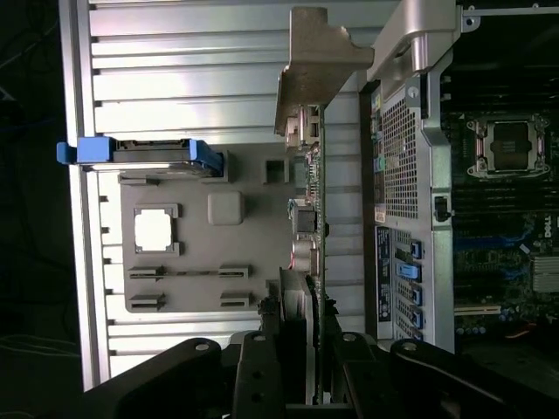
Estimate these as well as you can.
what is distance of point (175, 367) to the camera 3.5 inches from the camera.
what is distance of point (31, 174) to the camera 49.8 inches from the camera.
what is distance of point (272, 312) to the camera 5.2 inches from the camera.
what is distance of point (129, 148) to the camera 11.0 inches from the camera.
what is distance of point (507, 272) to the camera 16.6 inches from the camera.
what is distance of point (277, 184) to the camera 16.9 inches from the camera.
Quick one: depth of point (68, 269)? Roughly 50.1 inches.
